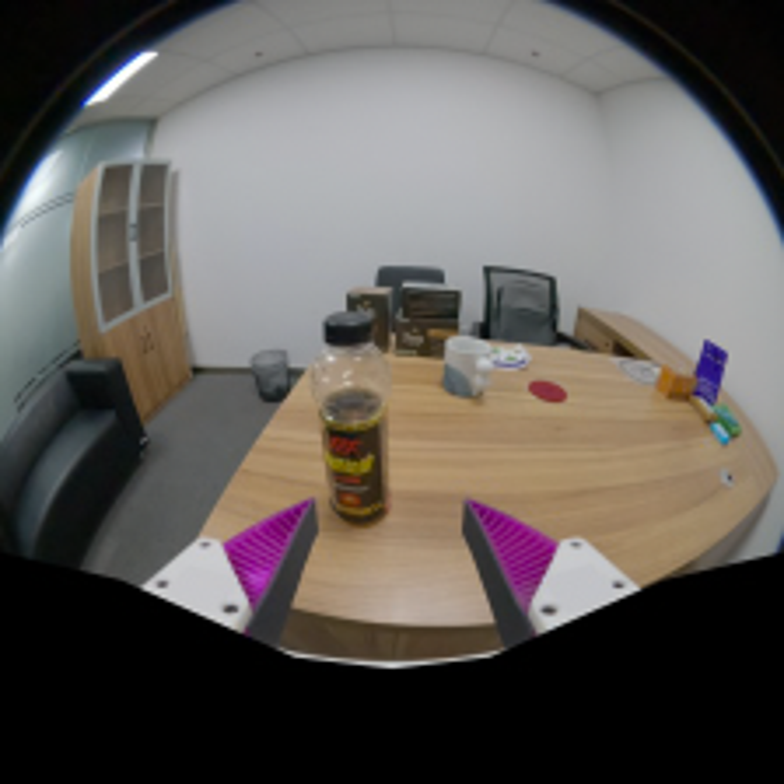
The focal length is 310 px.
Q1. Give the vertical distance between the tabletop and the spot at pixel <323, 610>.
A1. 0.0 centimetres

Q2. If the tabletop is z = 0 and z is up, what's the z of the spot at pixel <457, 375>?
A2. 4.2 centimetres

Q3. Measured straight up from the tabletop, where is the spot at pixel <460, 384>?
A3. 2.6 centimetres

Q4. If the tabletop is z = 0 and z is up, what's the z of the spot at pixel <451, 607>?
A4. 0.0 centimetres

